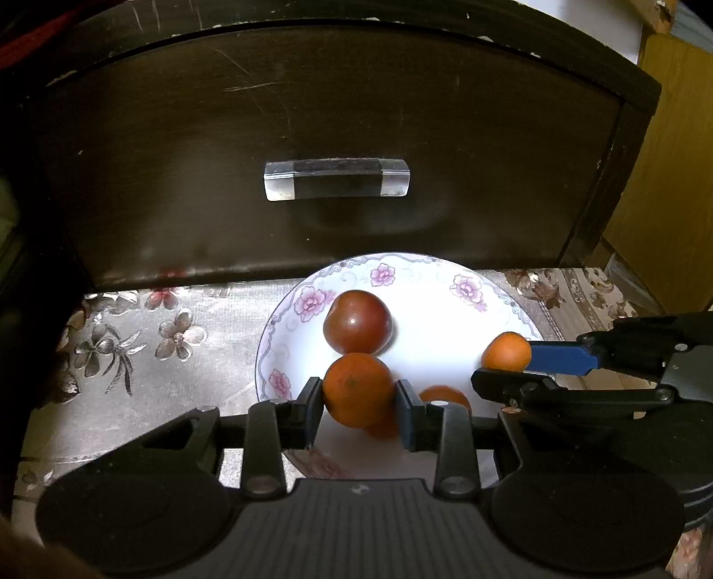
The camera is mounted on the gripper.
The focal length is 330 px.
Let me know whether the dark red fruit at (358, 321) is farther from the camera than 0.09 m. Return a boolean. true
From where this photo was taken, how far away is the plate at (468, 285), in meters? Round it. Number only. 0.24
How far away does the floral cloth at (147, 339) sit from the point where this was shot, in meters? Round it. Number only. 0.21
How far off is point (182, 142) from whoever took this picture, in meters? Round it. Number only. 0.17
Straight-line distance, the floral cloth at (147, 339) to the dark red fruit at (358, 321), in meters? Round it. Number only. 0.16
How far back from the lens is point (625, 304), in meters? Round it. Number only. 0.27
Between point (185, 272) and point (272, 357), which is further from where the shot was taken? point (185, 272)
